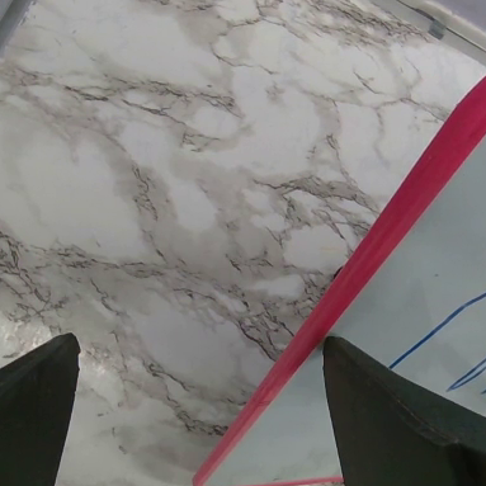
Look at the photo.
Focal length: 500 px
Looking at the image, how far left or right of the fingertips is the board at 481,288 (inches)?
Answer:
It's 3.1 inches right.
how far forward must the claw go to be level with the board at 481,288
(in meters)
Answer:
Still 0.005 meters.
